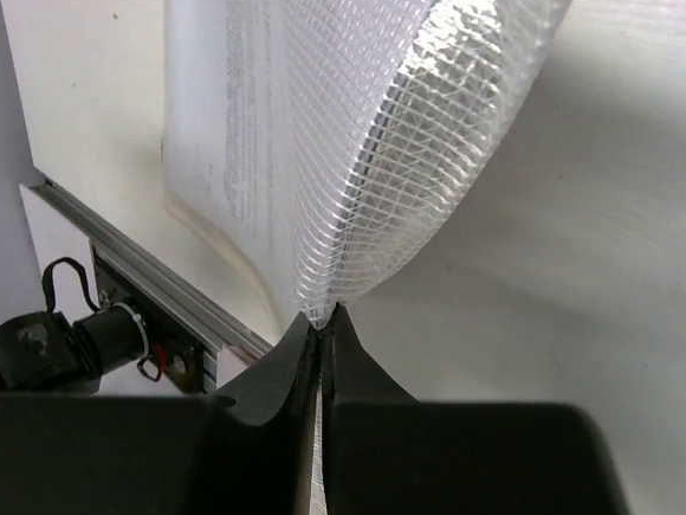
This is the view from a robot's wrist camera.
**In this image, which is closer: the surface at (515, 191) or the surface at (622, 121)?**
surface at (622, 121)

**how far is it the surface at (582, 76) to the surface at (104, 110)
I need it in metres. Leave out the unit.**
0.409

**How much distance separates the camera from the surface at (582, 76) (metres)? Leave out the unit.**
0.175

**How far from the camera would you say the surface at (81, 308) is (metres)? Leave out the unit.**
0.631

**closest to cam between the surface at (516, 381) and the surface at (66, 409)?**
surface at (66, 409)

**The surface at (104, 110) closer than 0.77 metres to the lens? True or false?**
true

